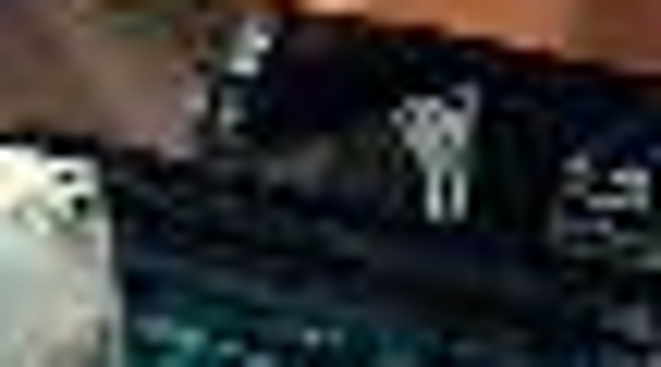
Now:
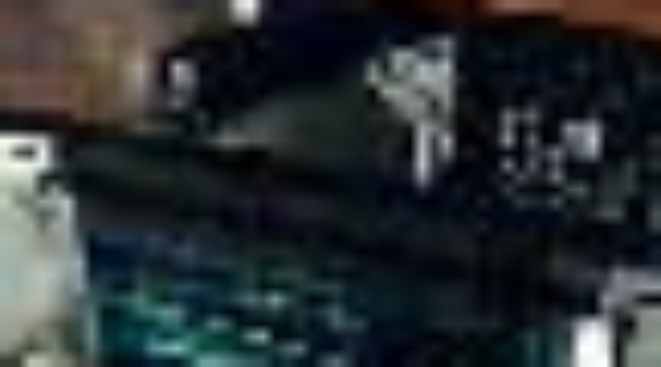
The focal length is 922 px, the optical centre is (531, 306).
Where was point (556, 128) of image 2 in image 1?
[606, 176]
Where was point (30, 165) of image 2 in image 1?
[70, 188]
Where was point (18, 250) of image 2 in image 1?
[52, 272]
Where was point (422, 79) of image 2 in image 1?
[444, 124]
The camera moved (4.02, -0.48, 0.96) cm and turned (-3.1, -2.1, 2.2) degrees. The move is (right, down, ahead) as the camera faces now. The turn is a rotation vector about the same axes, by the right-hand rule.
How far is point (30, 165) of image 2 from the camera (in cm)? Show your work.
Match in image 1: (70, 188)
Lens distortion: too large to triangulate
Depth by eye ≈ 52.0 cm
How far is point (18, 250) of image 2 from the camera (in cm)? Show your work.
Match in image 1: (52, 272)
Lens distortion: too large to triangulate
Depth by eye ≈ 52.0 cm
